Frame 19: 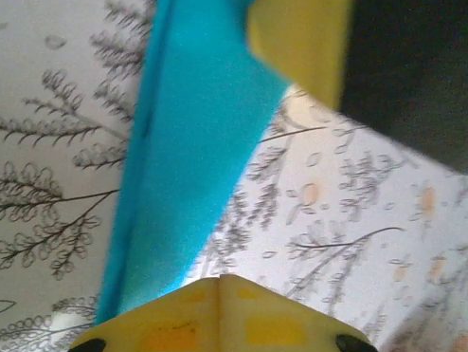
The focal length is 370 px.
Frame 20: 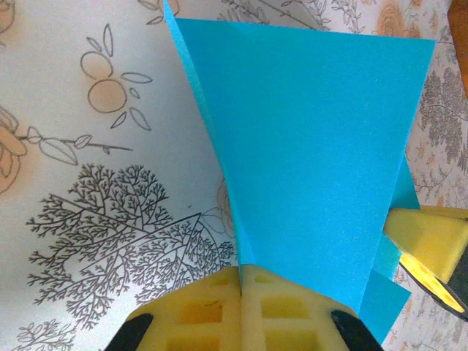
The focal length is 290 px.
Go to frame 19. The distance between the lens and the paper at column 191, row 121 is 0.107 m.
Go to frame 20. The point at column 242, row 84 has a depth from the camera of 0.109 m.
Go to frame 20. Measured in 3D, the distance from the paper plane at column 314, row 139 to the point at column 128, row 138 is 0.072 m.
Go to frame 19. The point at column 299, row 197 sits 0.144 m from the camera.
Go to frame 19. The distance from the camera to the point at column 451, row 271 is 0.239 m.
